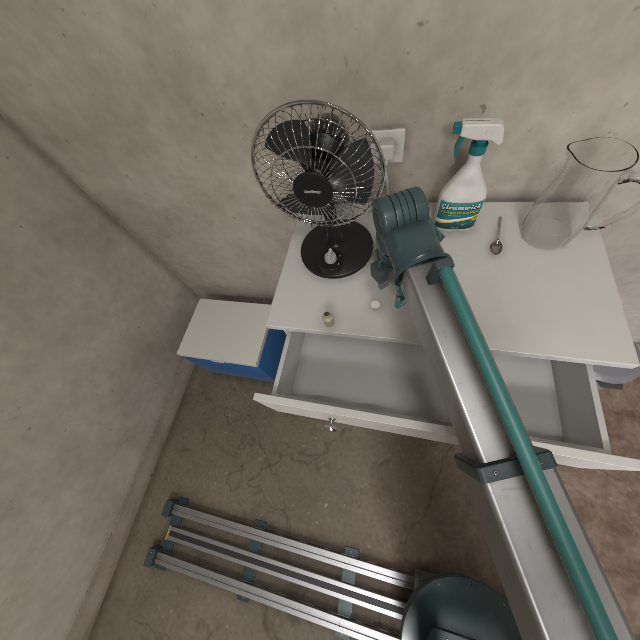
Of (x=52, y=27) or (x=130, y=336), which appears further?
(x=130, y=336)

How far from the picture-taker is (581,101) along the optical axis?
1.819 ft

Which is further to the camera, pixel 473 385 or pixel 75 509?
pixel 75 509

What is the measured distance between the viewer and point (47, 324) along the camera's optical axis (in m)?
1.008

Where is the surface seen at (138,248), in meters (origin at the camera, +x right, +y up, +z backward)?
(-0.881, 0.347, -1.336)

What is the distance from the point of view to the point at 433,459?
4.386 ft

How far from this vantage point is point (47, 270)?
0.993 m

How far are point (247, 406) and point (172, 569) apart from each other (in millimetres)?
786

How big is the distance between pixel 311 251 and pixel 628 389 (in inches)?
66.31

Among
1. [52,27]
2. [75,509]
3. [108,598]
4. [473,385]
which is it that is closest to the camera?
[473,385]

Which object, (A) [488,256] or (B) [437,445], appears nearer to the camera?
(A) [488,256]

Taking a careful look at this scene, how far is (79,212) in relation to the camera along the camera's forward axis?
3.526 feet

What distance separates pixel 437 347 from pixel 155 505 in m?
1.798

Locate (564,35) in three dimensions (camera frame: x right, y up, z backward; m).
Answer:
(0.426, 0.496, -0.480)

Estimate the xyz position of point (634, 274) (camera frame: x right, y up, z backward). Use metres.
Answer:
(1.064, 0.154, -0.931)

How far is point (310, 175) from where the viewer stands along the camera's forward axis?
50.2 centimetres

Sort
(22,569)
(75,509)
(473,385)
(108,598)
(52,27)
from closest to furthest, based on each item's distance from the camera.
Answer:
(473,385)
(52,27)
(22,569)
(75,509)
(108,598)

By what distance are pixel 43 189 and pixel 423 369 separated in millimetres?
1404

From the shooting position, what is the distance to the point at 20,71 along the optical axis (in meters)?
0.714

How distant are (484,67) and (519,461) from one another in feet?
2.286

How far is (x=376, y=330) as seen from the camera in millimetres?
667

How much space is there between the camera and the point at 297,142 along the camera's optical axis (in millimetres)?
490

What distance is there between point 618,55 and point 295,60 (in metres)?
0.595
